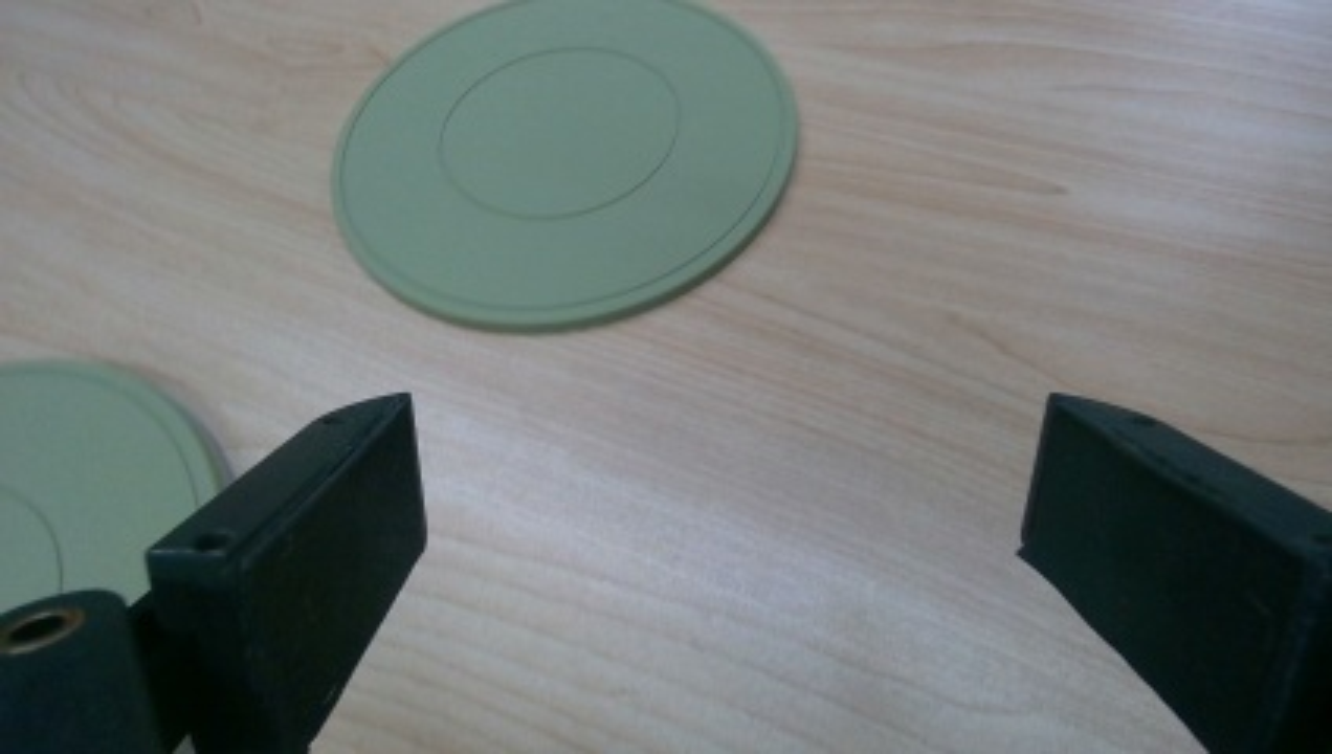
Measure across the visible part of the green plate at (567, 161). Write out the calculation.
Actual span ~ 15.8 cm
Opposite edges: (337, 164), (793, 164)
Span in pixels = 793 - 337 = 456 px
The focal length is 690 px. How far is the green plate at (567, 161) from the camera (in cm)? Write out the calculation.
Depth = focal length * actual span / span in pixels = 690 * 15.8 / 456 = 23.9 cm
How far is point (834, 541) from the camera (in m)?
0.166
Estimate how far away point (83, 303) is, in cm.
22.2
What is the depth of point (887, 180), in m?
0.218
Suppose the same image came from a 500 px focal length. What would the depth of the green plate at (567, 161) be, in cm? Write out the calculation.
Depth = focal length * actual span / span in pixels = 500 * 15.8 / 456 = 17.3 cm
